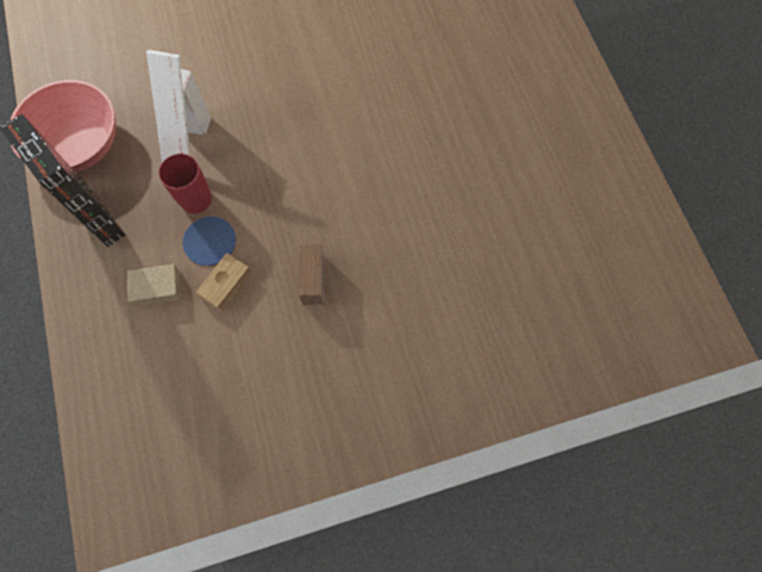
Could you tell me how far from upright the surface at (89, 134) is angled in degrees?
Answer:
90
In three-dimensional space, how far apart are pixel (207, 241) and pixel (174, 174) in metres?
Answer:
0.12
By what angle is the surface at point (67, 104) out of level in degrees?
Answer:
56
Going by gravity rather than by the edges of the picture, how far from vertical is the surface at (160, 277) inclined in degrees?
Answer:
90
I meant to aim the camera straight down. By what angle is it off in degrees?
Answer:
19
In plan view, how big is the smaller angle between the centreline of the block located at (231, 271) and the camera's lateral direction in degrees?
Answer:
57
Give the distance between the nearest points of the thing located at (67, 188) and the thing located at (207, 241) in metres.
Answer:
0.09
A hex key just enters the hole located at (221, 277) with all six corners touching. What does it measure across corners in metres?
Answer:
0.02
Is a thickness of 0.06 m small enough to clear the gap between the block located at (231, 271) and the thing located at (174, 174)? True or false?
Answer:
True.
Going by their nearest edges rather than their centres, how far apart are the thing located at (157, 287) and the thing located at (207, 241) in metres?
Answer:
0.02
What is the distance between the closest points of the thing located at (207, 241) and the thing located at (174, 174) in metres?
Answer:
0.01
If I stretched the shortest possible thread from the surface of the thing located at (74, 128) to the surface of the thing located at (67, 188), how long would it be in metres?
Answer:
0.01
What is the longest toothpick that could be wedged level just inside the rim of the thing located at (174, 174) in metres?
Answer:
0.06
